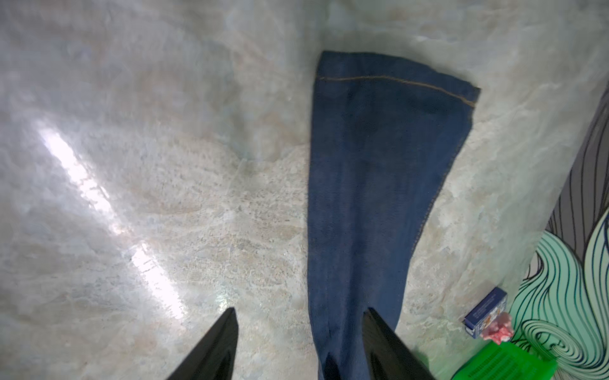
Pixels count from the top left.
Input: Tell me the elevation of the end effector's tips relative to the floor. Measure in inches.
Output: 2.7 in
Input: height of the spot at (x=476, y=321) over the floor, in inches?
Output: 0.7 in
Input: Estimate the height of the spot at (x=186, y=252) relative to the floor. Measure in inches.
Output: 0.0 in
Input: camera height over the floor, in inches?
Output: 5.0 in
